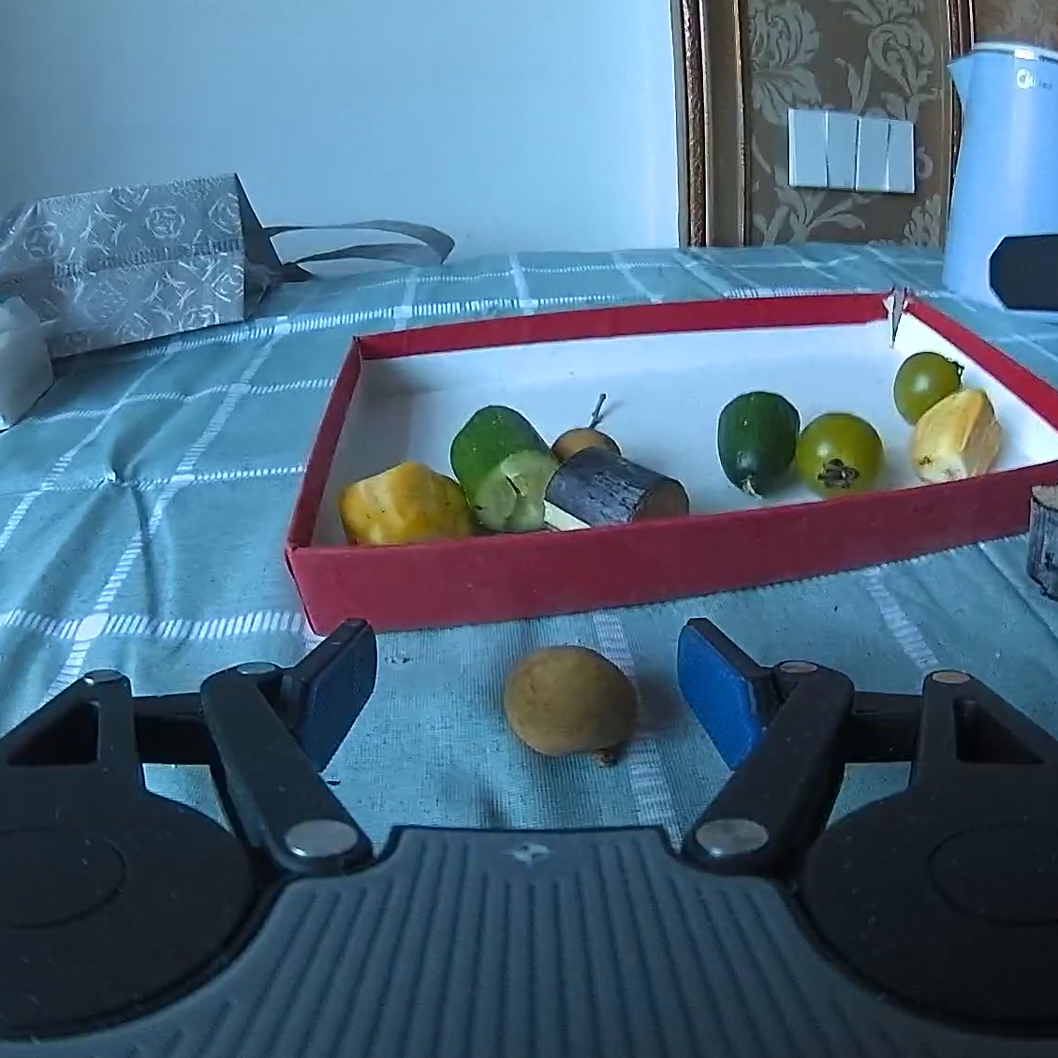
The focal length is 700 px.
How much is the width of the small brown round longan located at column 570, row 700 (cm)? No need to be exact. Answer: I'd estimate 3 cm.
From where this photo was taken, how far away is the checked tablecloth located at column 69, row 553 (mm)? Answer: Depth: 246 mm.
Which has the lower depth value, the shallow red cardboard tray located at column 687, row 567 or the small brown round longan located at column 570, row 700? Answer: The small brown round longan is nearer.
